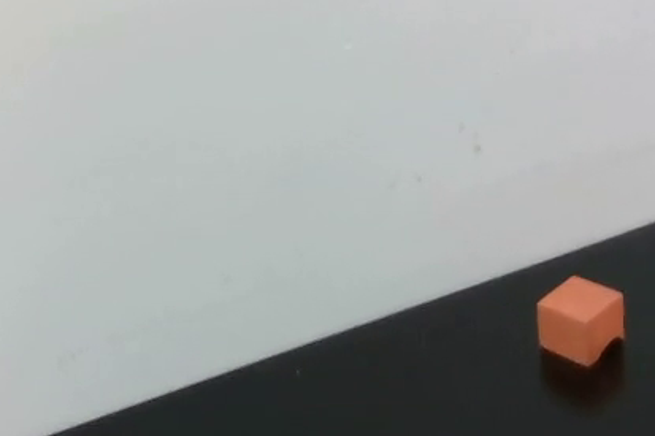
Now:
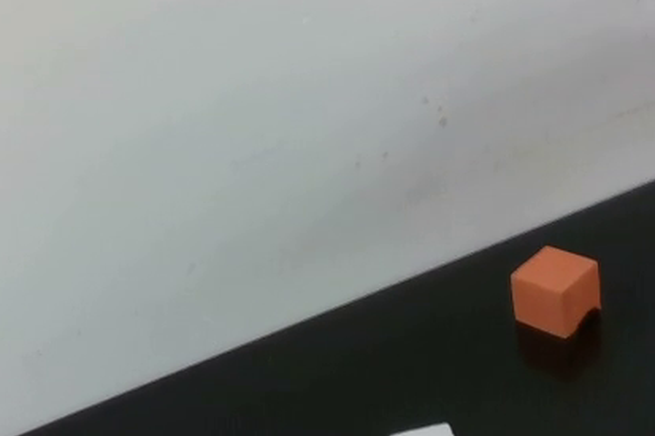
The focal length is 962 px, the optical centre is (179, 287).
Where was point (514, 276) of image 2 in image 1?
[541, 304]
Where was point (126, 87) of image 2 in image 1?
[172, 107]
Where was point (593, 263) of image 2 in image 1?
[619, 295]
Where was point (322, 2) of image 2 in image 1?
[366, 30]
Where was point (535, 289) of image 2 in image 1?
[560, 317]
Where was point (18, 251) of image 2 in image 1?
[60, 259]
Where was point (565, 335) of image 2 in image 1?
[588, 363]
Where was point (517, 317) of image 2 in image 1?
[542, 344]
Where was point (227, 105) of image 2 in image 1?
[269, 126]
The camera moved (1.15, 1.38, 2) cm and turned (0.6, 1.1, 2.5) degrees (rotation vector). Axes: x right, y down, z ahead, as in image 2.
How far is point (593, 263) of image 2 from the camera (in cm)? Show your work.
Same point in image 1: (619, 295)
Lens distortion: small
Without the rotation = (619, 295) rotated by (-0.6, -1.1, -2.5) degrees = (597, 286)
Parallax in y = 286 - 263 = 23 px
Pixels from centre = 286 - 287 = -1 px
Depth = (focal length * move down - pixels from centre * move ahead) / parallax = (962 * 1.38 - (-1) * 2) / 23 = (1327.56 - (-2)) / 23 = 1329.56 / 23 = 57.8 cm
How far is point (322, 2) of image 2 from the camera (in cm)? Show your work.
Same point in image 1: (366, 30)
Lens distortion: small
Without the rotation = (366, 30) rotated by (-0.6, -1.1, -2.5) degrees = (335, 34)
Parallax in y = 34 - 2 = 32 px
Pixels from centre = 34 - 287 = -253 px
Depth = (focal length * move down - pixels from centre * move ahead) / parallax = (962 * 1.38 - (-253) * 2) / 32 = (1327.56 - (-506)) / 32 = 1833.56 / 32 = 57.3 cm
